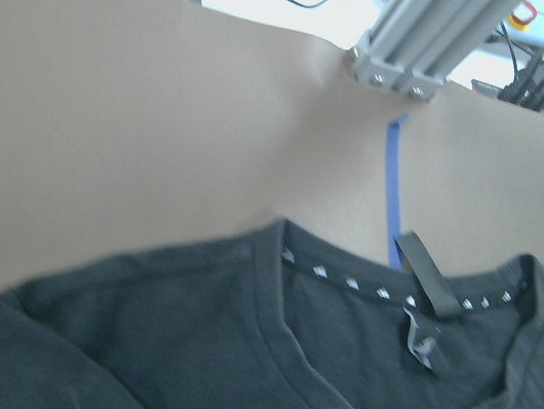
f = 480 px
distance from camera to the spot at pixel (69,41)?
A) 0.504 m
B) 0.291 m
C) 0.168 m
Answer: B
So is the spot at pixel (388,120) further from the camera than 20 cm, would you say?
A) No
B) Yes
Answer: B
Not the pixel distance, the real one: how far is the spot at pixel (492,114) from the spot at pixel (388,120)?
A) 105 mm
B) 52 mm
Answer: A
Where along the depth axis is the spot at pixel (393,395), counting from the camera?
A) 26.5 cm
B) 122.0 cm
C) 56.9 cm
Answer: A
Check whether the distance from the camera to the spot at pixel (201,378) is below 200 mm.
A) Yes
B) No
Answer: B
